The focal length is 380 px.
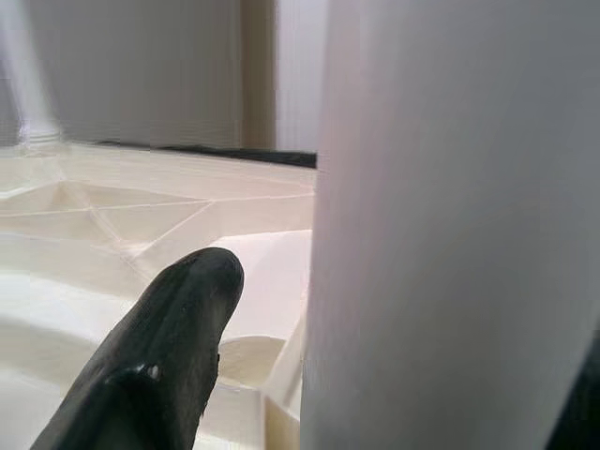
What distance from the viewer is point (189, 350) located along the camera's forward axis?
6.5cm

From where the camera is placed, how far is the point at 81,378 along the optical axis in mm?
61

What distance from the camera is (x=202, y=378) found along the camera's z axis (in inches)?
2.69

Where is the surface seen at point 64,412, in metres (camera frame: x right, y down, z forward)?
(-0.036, 0.030, 0.058)

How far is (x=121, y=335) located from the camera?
2.46 inches

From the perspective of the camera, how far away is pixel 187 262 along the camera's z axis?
78 mm

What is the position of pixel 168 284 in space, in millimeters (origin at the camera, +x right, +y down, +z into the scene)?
(-25, 12, 71)

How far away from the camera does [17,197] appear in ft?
0.99

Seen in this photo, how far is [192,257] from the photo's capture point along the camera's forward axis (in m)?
0.08

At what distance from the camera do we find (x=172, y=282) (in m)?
0.07

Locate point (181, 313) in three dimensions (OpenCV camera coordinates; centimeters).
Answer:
(-2.1, 1.6, 6.7)

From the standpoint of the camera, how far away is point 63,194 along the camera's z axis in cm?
31.2
